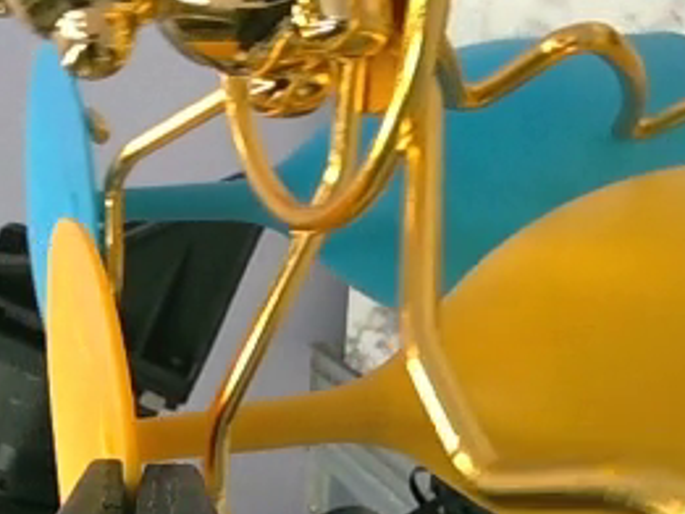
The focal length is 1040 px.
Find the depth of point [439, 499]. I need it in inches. around 26.1 inches
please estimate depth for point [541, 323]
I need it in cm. around 17.9 centimetres
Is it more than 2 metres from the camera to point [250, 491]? no
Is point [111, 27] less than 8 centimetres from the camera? no
